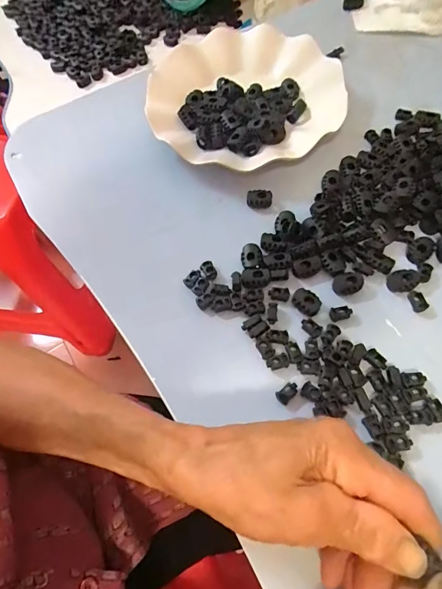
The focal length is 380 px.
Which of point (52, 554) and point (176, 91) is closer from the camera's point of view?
point (52, 554)

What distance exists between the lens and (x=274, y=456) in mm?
176

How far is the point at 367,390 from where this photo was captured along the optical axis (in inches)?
9.83

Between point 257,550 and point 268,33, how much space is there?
0.442m

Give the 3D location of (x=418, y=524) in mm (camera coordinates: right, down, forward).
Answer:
(91, 106, 176)

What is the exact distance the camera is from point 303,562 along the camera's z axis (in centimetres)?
21.5

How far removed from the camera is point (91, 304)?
34.45 inches

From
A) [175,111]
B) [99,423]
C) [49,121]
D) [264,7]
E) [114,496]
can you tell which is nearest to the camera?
[99,423]

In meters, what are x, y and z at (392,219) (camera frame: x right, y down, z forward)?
(0.135, -0.059, 0.300)

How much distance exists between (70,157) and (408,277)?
0.377 metres

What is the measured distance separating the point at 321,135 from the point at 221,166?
89mm

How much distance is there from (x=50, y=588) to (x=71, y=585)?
0.046 feet

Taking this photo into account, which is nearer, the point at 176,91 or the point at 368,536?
the point at 368,536

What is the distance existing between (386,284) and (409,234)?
4.8 centimetres

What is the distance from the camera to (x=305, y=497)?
0.168 metres

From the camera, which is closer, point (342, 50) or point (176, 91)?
point (176, 91)

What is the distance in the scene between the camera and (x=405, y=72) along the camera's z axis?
399 millimetres

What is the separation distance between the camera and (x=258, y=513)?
16.9 cm

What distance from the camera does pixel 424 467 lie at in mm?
229

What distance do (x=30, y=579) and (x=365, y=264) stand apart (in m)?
0.327

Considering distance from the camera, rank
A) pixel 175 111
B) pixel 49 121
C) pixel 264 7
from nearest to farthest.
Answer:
pixel 175 111
pixel 49 121
pixel 264 7

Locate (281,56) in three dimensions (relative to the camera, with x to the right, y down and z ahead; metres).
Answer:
(0.060, -0.237, 0.380)

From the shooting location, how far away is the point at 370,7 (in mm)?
435
